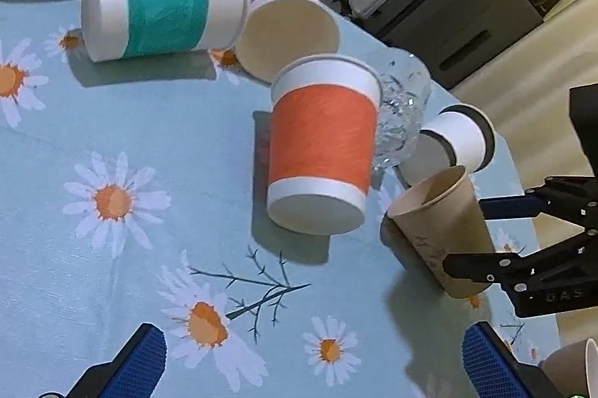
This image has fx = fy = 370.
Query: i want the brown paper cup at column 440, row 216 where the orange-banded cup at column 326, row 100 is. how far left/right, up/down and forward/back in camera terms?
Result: 7.9 cm left, then 6.4 cm up, then 4.7 cm back.
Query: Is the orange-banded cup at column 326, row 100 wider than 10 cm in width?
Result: No.
